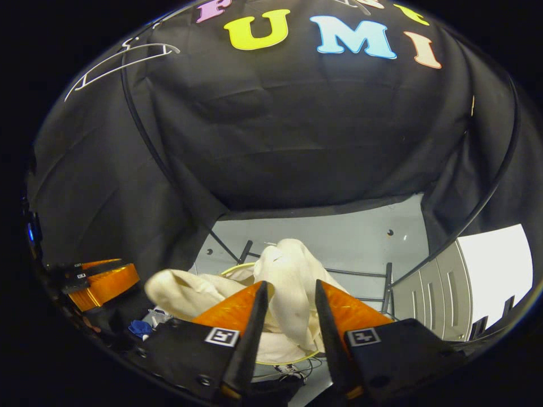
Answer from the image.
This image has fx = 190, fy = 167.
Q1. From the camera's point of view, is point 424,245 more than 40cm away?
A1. yep

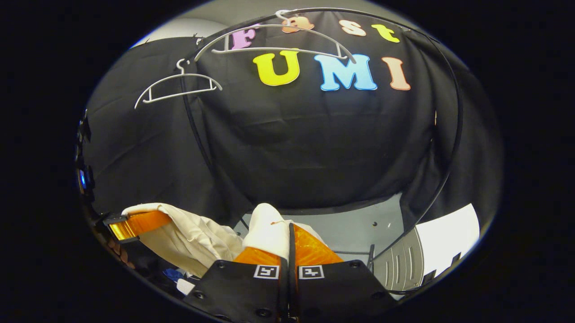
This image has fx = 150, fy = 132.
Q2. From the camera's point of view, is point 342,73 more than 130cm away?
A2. nope

